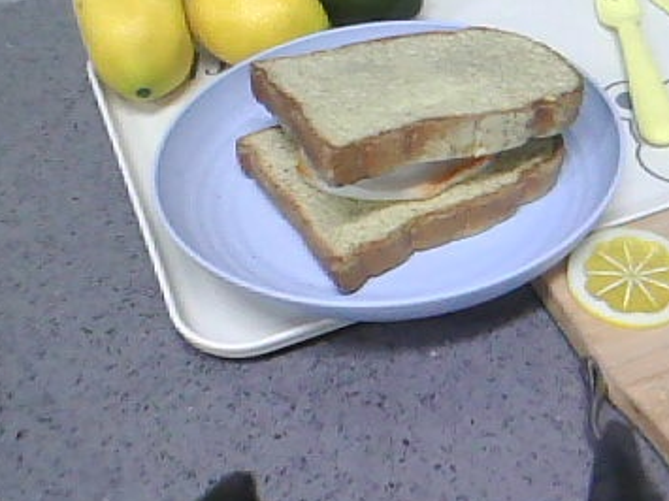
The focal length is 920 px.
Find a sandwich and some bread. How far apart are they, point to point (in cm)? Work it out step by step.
Sandwich: at (409, 142), depth ≈ 38.9 cm
Bread: at (379, 104), depth ≈ 40.3 cm
Gap across the image ≈ 2.3 cm
Depth gap = 40.3 - 38.9 = 1.4 cm
Distance = √(gap across the image² + depth gap²) = √(2.3² + 1.4²) = 2.7 cm
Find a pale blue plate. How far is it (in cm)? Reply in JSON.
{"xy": [221, 217], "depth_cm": 44.4}
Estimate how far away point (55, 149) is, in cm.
50.7
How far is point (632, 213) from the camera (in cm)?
45.8
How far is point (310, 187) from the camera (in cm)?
43.1
